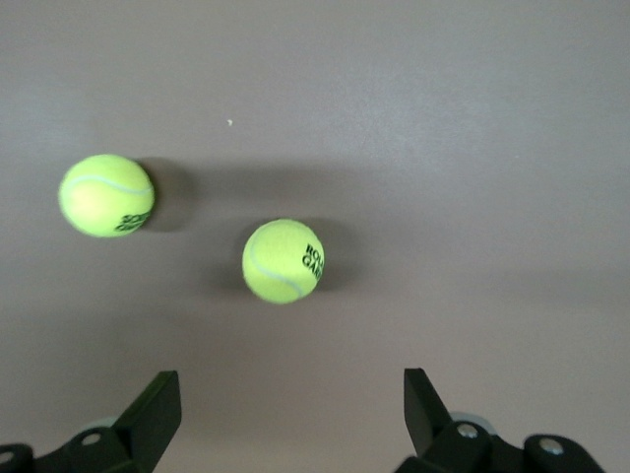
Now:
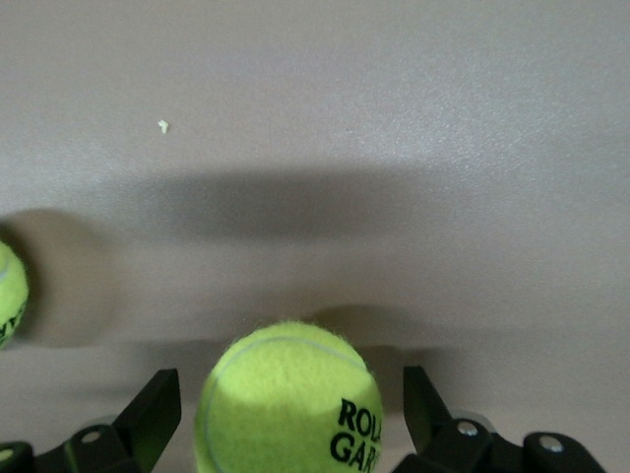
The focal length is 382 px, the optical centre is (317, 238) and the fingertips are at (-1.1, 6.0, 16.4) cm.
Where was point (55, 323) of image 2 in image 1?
[162, 219]
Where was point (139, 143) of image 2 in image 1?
[216, 129]
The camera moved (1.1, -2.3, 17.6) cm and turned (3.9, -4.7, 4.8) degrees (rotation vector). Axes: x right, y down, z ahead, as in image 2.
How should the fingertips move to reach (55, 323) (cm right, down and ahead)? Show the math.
Match in image 1: (162, 219)
Lens distortion: small
Without the rotation = (162, 219) rotated by (-3.9, 4.7, -4.8) degrees = (197, 257)
Disparity in x = 197 - 55 = 142 px
Pixels from centre = 197 - 317 = -120 px
Depth = (focal length * move right - pixels from centre * move ahead) / disparity = (382 * 1.1 - (-120) * 17.6) / 142 = (420.2 - (-2112)) / 142 = 2532.2 / 142 = 17.8 cm
Right of the camera = (x - centre x) * depth / focal length = (55 - 317) * 17.8 / 382 = -12.2 cm
Down from the camera = (y - centre y) * depth / focal length = (323 - 238) * 17.8 / 382 = 4.0 cm
From the fingertips = (right, down, depth) - fingertips = (-12.2, 4.0, 17.8) - (-1.1, 6.0, 16.4) = (-11.1, -2.0, 1.4) cm
Between the fingers? no
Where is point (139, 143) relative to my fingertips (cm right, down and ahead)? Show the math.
Match in image 1: (216, 129)
Lens distortion: small
Without the rotation = (216, 129) rotated by (-3.9, 4.7, -4.8) degrees = (243, 166)
Disparity in x = 243 - 139 = 104 px
Pixels from centre = 243 - 317 = -74 px
Depth = (focal length * move right - pixels from centre * move ahead) / disparity = (382 * 1.1 - (-74) * 17.6) / 104 = (420.2 - (-1302.4)) / 104 = 1722.6 / 104 = 16.6 cm
Right of the camera = (x - centre x) * depth / focal length = (139 - 317) * 16.6 / 382 = -7.7 cm
Down from the camera = (y - centre y) * depth / focal length = (143 - 238) * 16.6 / 382 = -4.1 cm
From the fingertips = (right, down, depth) - fingertips = (-7.7, -4.1, 16.6) - (-1.1, 6.0, 16.4) = (-6.6, -10.1, 0.2) cm
Between the fingers? no
